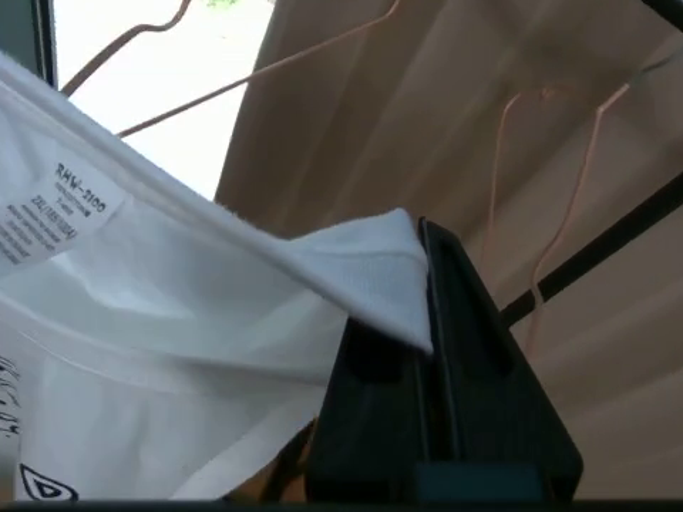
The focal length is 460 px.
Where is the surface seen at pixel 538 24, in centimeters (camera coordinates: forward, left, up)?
(50.4, -22.4, 26.4)

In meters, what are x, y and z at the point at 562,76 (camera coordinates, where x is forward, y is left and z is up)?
(0.530, -0.266, 0.217)

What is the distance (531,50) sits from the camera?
526mm

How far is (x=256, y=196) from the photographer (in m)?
0.95

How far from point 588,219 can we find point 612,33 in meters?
0.30

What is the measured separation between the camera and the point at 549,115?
1.874ft

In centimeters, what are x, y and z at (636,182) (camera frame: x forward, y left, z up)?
(61.6, -41.7, 10.4)

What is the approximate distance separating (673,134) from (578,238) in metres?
0.22

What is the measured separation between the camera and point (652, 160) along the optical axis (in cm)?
58.3

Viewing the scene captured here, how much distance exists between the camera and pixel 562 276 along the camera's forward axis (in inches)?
16.03

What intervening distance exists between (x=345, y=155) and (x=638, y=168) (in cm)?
44.4

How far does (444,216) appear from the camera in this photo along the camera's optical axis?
775mm

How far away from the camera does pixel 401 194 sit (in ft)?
2.58

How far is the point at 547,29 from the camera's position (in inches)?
19.78

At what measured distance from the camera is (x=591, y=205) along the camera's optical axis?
26.46 inches
